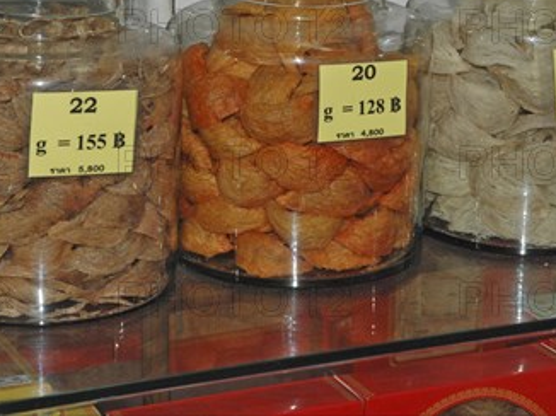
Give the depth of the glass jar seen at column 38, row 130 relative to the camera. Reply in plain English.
Measured from the camera, the glass jar seen at column 38, row 130 is 1.72 metres away.
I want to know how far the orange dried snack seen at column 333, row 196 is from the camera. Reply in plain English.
The distance from the camera to the orange dried snack seen at column 333, row 196 comes out to 1.83 metres.
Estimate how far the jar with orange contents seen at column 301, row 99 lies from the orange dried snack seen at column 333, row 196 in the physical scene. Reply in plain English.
The estimated distance from the jar with orange contents seen at column 301, row 99 to the orange dried snack seen at column 333, row 196 is 0.08 metres.
